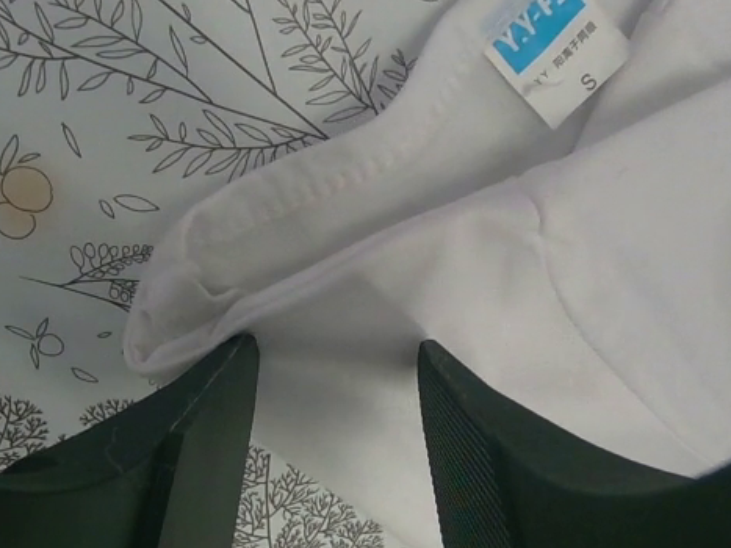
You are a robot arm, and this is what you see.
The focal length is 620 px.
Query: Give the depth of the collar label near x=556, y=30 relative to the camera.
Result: 14.0 centimetres
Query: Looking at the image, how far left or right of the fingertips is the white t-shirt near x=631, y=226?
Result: 7.8 centimetres to the right
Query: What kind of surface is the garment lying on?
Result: A pale surface with a printed plant pattern
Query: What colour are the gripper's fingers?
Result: Black or dark grey
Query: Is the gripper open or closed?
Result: The gripper is open, with a clear gap between its two fingers.
